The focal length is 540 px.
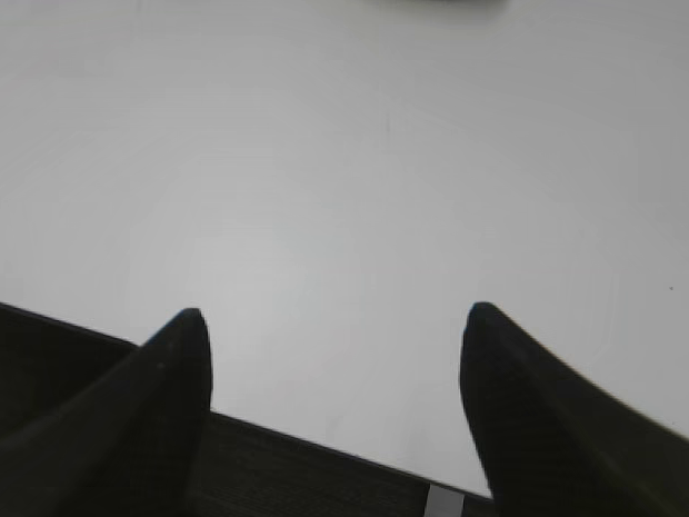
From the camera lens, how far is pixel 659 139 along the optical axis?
1.346 feet

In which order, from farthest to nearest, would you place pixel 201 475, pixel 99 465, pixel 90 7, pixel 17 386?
1. pixel 17 386
2. pixel 201 475
3. pixel 90 7
4. pixel 99 465

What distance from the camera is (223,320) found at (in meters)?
0.338

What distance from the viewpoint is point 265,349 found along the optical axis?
1.084ft

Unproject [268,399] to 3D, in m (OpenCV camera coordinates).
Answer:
(-0.044, 0.081, 0.318)

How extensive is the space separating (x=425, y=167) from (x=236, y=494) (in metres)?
0.714

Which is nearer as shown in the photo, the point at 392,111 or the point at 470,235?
the point at 470,235

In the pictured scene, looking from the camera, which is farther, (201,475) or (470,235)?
(201,475)

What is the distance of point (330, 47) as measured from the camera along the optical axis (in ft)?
1.469

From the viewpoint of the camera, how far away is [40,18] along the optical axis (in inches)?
17.95

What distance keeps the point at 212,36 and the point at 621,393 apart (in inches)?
15.72

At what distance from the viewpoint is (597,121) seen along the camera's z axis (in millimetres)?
417

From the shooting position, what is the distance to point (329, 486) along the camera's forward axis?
0.910m

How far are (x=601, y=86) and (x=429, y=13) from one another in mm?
155

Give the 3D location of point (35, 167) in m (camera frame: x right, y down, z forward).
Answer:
(-0.219, -0.065, 0.386)

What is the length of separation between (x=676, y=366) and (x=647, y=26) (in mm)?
302

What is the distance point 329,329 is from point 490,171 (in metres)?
0.167

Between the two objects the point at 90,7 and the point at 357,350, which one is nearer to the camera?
the point at 357,350

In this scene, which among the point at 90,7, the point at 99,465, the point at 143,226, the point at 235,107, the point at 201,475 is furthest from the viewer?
the point at 201,475

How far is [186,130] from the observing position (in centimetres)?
40.4

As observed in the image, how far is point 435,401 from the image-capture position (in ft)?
1.047

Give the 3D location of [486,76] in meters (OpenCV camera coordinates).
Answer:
(0.114, -0.147, 0.436)

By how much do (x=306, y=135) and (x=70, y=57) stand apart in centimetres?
20.5
